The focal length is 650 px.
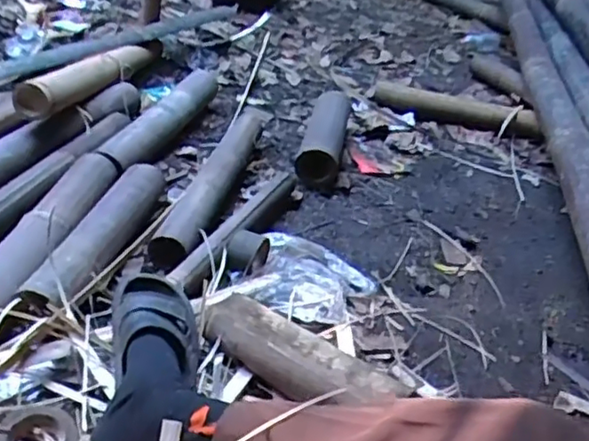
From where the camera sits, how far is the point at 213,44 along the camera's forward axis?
1.976 metres

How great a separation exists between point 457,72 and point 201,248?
1329 mm

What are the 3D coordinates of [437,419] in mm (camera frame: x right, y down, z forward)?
(124, 172, 562)

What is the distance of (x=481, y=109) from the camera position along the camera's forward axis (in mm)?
1745

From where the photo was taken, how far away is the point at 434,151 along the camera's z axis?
5.143 ft

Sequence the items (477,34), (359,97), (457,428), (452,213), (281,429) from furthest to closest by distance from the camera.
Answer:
(477,34)
(359,97)
(452,213)
(281,429)
(457,428)

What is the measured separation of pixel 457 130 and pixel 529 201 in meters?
0.371

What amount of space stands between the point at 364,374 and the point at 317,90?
115.1cm

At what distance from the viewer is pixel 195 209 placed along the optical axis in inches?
43.26

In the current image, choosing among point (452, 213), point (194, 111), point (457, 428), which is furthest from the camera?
point (194, 111)

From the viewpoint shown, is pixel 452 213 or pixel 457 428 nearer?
pixel 457 428

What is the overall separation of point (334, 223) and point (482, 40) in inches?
55.91

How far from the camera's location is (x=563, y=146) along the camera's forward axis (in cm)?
129.5

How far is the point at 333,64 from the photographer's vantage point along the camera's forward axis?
6.687ft

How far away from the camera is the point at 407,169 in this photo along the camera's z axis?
1471mm

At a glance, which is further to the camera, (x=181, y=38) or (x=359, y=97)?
(x=181, y=38)

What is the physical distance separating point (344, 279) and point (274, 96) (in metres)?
0.809

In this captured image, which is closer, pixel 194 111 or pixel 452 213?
pixel 452 213

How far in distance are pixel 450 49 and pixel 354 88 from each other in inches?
27.48

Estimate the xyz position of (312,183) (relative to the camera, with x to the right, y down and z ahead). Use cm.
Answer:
(3.6, -7.5, 131.0)

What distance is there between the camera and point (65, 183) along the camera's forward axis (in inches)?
42.52

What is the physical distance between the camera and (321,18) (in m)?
2.523

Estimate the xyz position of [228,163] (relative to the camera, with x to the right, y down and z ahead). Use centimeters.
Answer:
(-12.5, -10.8, 124.9)
